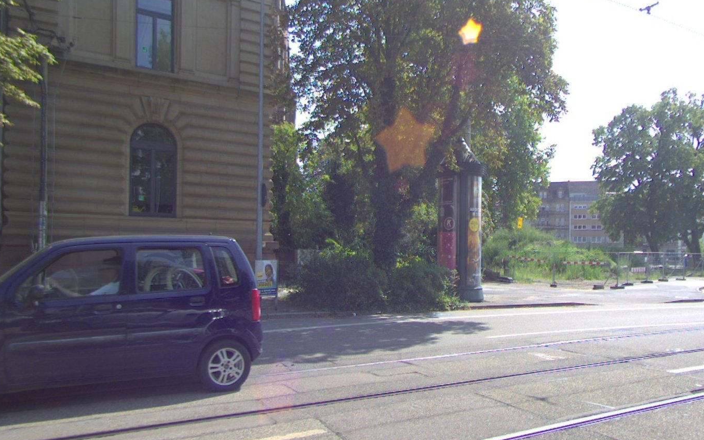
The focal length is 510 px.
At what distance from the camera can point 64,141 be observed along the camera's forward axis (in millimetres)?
16247

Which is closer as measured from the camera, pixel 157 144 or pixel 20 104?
pixel 20 104

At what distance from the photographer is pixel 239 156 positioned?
61.3 ft

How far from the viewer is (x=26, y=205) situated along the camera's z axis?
51.2 feet

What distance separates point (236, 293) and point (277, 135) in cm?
1742

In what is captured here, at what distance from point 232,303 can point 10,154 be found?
13551 millimetres

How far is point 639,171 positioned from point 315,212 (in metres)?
47.9

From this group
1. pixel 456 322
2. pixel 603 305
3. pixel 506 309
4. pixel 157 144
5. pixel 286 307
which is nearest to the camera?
pixel 286 307

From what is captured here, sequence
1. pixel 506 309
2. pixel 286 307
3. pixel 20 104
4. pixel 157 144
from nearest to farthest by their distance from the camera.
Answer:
pixel 286 307 < pixel 506 309 < pixel 20 104 < pixel 157 144

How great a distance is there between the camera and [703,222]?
200 ft

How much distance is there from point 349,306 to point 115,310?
346 inches

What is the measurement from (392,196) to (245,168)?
6393mm

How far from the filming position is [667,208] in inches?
2265

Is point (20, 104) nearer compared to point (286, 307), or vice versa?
point (286, 307)

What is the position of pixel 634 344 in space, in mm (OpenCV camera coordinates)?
(4505, 1907, 7970)

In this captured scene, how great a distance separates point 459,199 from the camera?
16.5 meters

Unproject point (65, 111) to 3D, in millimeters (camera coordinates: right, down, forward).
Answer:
(-8829, -3189, 16168)

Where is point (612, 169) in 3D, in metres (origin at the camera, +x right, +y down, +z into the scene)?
(32.37, -6.03, 63.22)

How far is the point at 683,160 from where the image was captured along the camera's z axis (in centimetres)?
5416

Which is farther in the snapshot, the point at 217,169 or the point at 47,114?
the point at 217,169

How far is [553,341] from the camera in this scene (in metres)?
8.20

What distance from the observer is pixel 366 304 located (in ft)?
44.6

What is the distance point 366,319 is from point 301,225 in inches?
532
